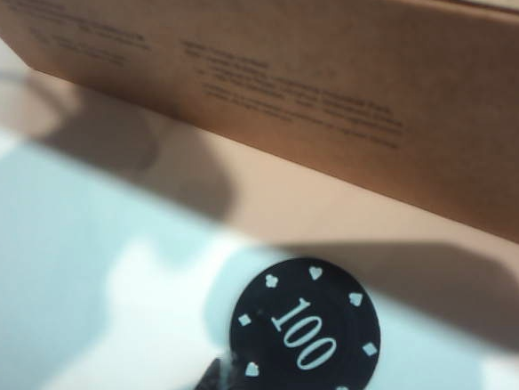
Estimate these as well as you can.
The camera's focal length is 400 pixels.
finger alignment to the black chip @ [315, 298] (centimetres): 2.1 to the right, 1.0 up
fingertip approach distance the black chip (centimetres): 1.0
